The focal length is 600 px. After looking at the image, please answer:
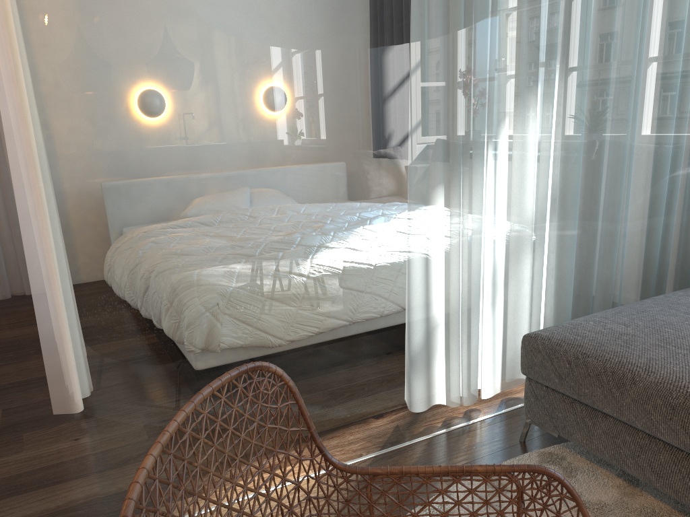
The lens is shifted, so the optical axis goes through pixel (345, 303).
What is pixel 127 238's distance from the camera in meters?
1.49

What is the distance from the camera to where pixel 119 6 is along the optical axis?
1.36 metres

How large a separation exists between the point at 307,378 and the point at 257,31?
980 millimetres

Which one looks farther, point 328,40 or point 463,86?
point 463,86

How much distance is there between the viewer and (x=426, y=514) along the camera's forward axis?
1.17m

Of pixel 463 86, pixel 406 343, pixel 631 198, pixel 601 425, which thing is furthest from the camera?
pixel 631 198

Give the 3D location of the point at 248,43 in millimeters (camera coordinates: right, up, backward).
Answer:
(-243, 658, -1507)

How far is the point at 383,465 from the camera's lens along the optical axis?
77.2 inches

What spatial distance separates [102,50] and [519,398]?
5.91ft

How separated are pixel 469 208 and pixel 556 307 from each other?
23.6 inches

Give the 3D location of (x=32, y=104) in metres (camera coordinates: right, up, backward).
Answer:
(-0.69, 0.44, -1.32)

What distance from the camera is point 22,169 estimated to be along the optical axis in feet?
6.77

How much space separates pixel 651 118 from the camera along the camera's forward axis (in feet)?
7.38

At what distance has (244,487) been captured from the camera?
3.23 feet

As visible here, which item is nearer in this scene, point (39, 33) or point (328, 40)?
point (39, 33)

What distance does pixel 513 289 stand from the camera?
2133mm

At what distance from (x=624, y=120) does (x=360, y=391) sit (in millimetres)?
1392

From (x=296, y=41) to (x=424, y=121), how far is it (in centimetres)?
46

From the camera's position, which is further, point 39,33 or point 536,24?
point 536,24

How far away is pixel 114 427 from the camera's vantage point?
5.20 feet

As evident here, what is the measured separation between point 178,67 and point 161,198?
1.04 feet

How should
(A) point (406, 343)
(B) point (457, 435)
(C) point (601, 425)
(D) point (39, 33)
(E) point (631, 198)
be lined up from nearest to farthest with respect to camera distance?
(D) point (39, 33) → (C) point (601, 425) → (A) point (406, 343) → (B) point (457, 435) → (E) point (631, 198)

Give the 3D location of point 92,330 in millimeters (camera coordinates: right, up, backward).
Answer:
(-635, -70, -1500)
